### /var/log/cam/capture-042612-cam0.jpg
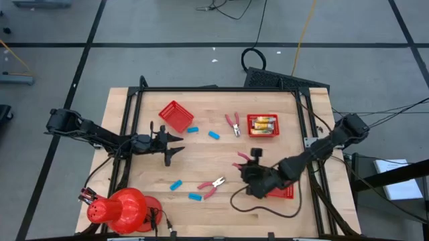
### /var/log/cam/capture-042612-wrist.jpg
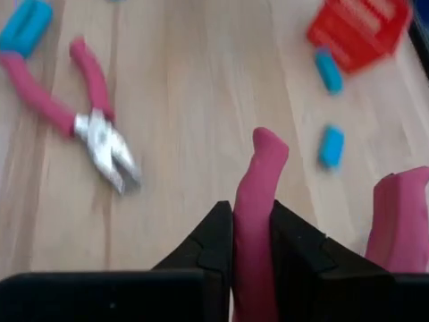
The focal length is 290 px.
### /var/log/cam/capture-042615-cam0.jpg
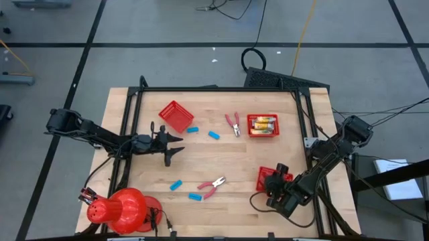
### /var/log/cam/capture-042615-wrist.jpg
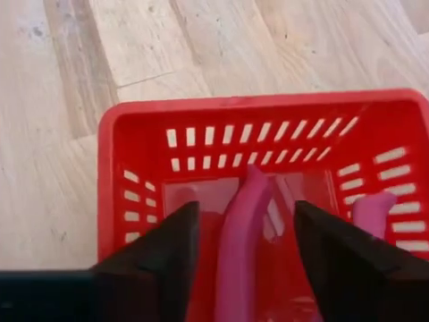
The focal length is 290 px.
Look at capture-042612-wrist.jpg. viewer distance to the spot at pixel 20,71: 20.8 centimeters
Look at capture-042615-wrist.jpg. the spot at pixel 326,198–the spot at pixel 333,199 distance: 0.3 centimeters
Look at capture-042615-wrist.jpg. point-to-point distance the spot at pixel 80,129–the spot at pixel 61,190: 3.1 centimeters
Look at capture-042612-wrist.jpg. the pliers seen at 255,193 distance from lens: 9.5 centimeters
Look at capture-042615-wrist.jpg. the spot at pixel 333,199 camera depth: 14.5 centimeters
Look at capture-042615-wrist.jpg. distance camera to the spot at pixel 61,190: 13.7 centimeters
